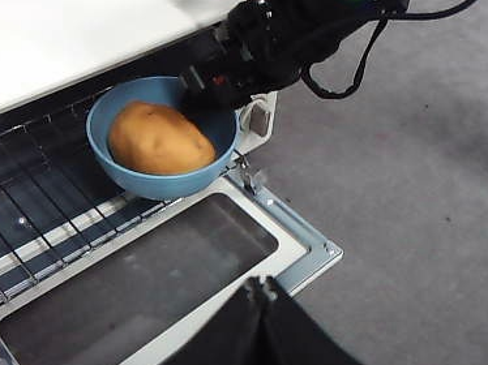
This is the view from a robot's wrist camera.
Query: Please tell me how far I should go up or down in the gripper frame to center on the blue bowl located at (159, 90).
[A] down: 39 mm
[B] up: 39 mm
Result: A
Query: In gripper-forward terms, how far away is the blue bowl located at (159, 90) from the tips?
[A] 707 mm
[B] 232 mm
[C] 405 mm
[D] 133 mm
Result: C
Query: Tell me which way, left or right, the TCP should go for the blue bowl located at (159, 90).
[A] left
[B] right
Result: A
